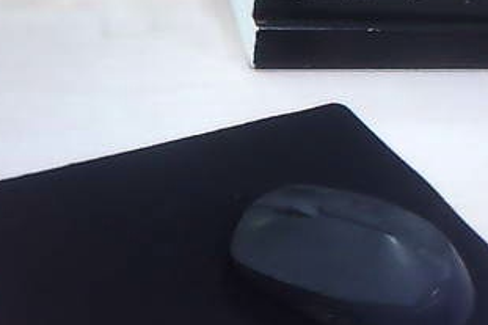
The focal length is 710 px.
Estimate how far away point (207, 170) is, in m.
0.343
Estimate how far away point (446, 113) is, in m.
0.421
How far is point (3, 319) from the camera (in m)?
0.258
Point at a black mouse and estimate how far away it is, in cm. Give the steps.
Location: (345, 256)
Edge pixels: (251, 205), (466, 323)
Span in pixels = √((466 - 251)² + (323 - 205)²) = 245 px
True span ≈ 9.4 cm
Depth = focal length × true span / span in pixels = 710 × 9.4 / 245 = 27.2 cm
